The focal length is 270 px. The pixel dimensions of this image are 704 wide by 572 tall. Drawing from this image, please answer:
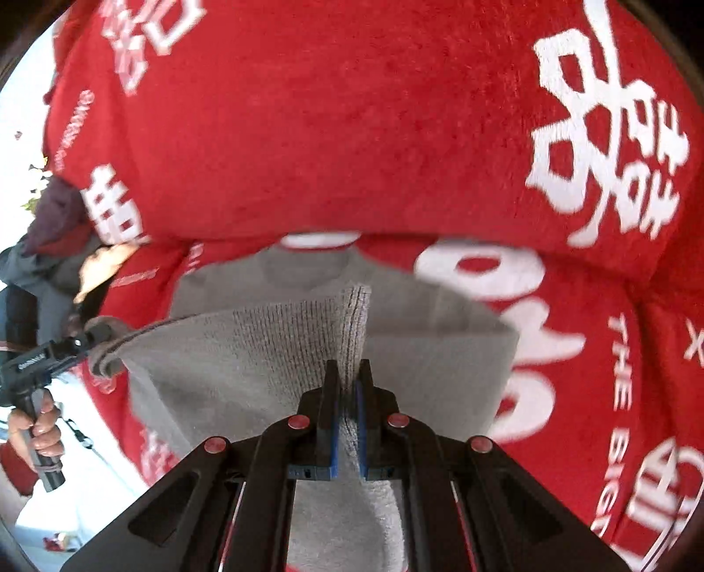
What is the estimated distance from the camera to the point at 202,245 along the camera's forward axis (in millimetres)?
425

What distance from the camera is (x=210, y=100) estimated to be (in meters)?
0.17

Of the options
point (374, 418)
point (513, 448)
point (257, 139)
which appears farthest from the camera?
point (257, 139)

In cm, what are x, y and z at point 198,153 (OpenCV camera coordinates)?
(-16.4, -16.2, 23.6)

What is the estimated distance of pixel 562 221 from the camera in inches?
6.21

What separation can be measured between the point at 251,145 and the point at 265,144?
1.7cm

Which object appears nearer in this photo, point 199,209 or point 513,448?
point 513,448

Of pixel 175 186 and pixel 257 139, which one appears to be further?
pixel 175 186

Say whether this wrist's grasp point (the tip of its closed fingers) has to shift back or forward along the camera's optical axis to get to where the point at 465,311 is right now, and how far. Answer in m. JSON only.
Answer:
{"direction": "forward", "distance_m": 0.094}

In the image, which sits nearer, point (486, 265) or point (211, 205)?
point (486, 265)

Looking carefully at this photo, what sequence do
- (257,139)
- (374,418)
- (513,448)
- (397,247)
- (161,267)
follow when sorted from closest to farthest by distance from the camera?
(374,418)
(513,448)
(257,139)
(397,247)
(161,267)

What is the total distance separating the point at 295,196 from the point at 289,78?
12.6 centimetres

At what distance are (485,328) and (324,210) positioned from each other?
0.19 metres

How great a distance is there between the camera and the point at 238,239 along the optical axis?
0.38 metres

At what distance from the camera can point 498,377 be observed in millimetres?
184

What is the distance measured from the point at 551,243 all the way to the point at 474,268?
0.275 feet

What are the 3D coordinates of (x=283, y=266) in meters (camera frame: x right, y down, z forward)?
(-0.077, -0.040, 0.321)

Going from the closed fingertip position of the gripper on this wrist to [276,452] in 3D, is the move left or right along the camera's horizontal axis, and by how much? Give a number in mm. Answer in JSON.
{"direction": "left", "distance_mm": 20}

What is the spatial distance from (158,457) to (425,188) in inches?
18.39

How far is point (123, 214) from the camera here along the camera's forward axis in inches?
17.85

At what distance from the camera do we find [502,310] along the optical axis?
0.22 metres

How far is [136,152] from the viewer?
0.27 m

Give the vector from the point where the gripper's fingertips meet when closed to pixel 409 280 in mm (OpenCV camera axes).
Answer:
(60, -55, 124)

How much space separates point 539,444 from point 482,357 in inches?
3.77

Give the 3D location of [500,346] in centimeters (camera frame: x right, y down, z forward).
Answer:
(12.5, 3.8, 19.2)

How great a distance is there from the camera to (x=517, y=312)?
212 mm

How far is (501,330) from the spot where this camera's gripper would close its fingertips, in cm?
14.9
